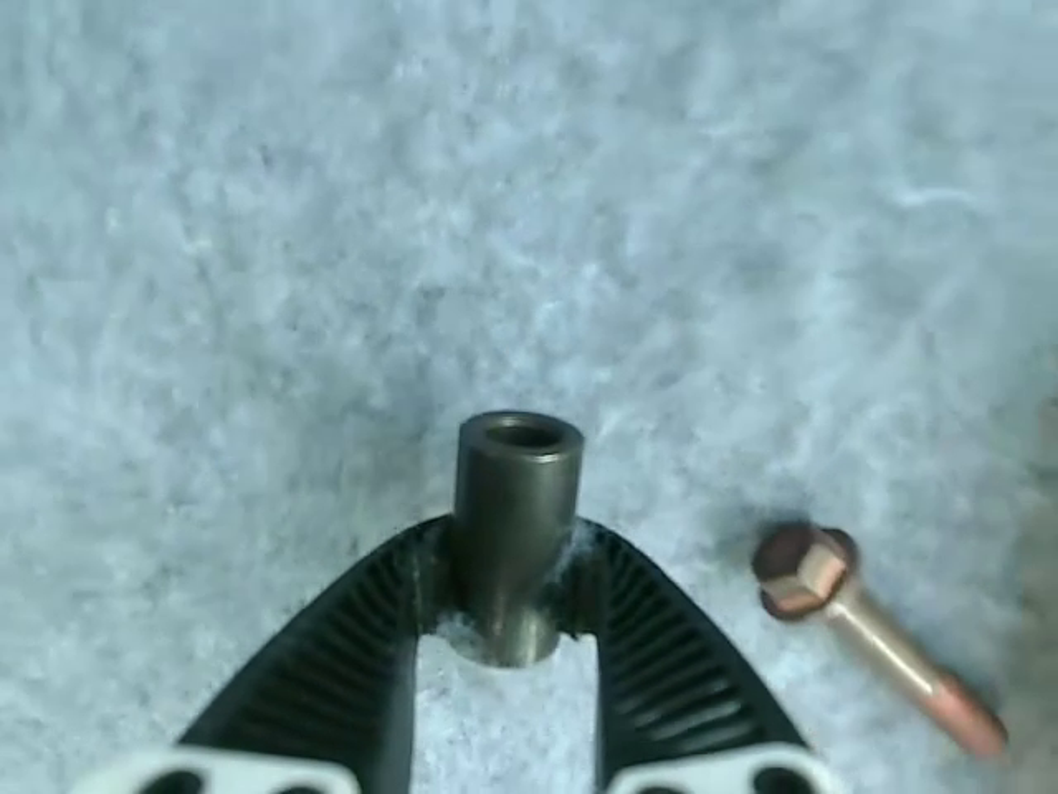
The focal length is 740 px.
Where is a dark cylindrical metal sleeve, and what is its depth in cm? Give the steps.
Location: (519, 459)
Edges: (501, 666), (524, 412)
Size in pixels = sqrt((524 - 501)^2 + (666 - 412)^2) = 255 px
Real size: about 3.9 cm
Distance = focal length * real size / size in pixels = 740 * 3.9 / 255 = 11.3 cm
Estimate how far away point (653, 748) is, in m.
0.08
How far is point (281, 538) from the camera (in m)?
0.14
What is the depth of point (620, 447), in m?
0.14
